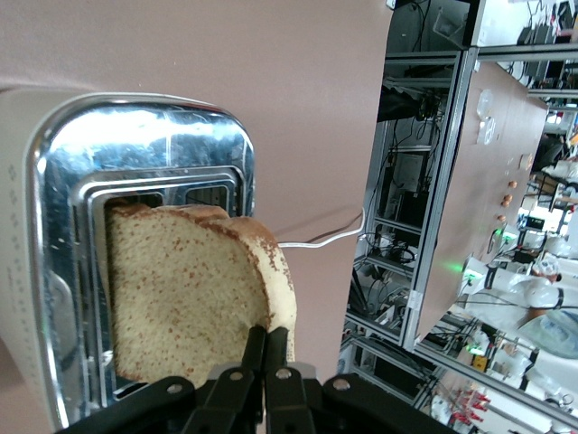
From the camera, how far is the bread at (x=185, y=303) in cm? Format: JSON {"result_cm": 17.9}
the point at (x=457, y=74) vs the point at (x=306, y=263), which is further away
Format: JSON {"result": "point at (x=457, y=74)"}
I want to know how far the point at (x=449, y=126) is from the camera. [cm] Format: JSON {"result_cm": 129.8}
